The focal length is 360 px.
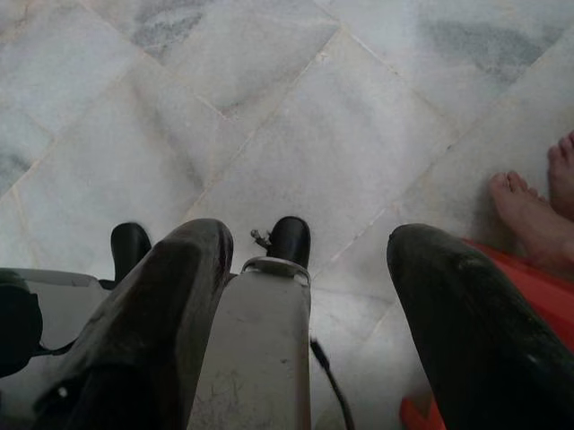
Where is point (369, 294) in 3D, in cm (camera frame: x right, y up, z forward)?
(14.7, -14.7, 62.9)

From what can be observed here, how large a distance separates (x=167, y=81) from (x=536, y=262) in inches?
26.04

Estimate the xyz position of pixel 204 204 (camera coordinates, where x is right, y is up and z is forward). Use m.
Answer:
(-0.142, 0.010, 0.645)

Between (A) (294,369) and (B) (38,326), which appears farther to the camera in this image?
(B) (38,326)

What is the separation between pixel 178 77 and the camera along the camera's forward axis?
64.4cm

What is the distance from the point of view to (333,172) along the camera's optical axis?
0.628 m

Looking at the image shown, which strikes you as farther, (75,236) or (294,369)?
(75,236)

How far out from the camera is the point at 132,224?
649 millimetres

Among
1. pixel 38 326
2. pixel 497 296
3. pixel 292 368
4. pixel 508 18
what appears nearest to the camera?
pixel 497 296

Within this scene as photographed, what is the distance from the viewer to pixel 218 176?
64.2 centimetres

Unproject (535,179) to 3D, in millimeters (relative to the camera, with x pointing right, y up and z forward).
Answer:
(426, 52, 606)

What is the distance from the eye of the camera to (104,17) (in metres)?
0.654

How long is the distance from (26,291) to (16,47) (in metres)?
0.588

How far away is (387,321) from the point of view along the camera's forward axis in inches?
24.66

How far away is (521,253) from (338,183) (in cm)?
32.3

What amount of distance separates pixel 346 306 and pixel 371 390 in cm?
15.4

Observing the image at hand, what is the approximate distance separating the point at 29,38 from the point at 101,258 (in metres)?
0.428

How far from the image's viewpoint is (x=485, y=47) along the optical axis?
1.993ft

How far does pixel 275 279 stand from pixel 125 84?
0.551 metres

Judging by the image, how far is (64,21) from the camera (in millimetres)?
661

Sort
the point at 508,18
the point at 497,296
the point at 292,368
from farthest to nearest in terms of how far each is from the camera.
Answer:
the point at 508,18
the point at 292,368
the point at 497,296

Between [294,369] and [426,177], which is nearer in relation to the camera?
[294,369]

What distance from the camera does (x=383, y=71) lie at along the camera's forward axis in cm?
61.9
